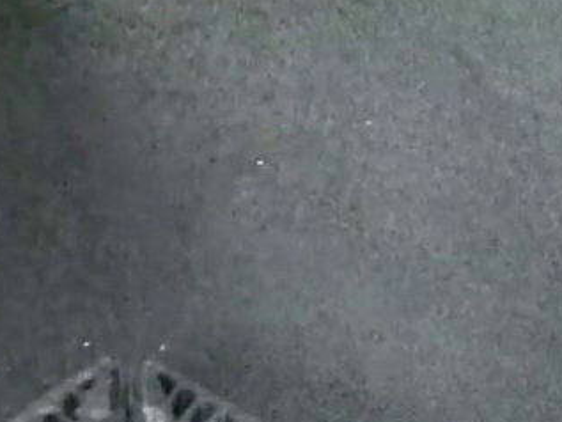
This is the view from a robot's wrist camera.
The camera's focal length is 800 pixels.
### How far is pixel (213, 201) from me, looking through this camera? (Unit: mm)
Pixel (213, 201) sits about 165 millimetres away.

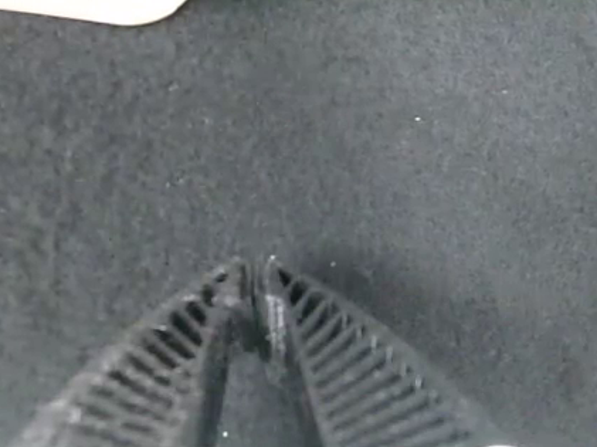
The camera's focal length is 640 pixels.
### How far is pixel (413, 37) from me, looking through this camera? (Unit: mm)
Pixel (413, 37) sits about 154 millimetres away.

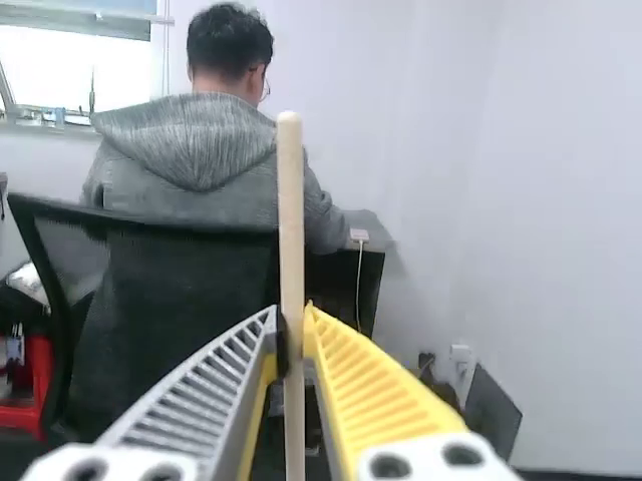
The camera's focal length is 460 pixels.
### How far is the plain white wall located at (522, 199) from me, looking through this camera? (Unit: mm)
The plain white wall located at (522, 199) sits about 1255 millimetres away.

